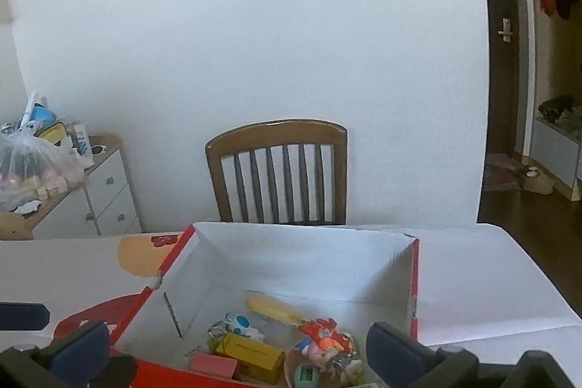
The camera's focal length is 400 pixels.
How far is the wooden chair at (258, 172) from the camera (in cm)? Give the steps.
Physical span: about 44.5 cm
Edges: (209, 172), (347, 172)
Apparent span = 347 - 209 = 138 px
Depth = focal length * physical span / apparent span = 400 * 44.5 / 138 = 129.0 cm
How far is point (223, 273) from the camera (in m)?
0.532
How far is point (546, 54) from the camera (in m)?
2.023
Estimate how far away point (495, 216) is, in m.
2.003
